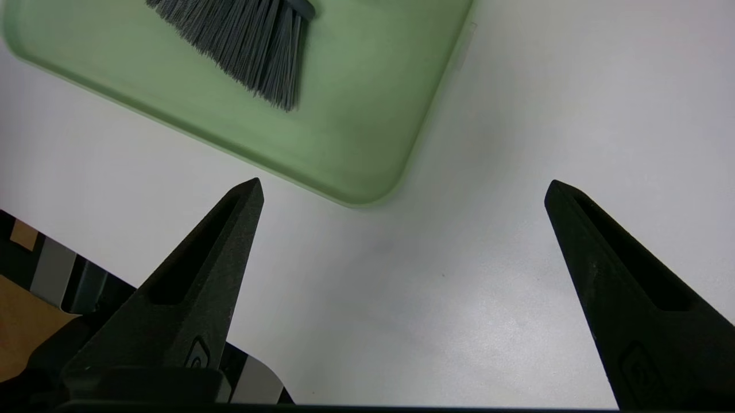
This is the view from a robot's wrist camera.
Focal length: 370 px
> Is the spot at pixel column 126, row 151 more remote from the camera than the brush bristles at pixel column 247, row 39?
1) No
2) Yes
2) Yes
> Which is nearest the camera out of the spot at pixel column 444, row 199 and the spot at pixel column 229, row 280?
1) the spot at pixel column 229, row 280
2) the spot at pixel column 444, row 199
1) the spot at pixel column 229, row 280
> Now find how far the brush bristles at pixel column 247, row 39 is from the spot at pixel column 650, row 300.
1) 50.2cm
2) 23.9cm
2) 23.9cm
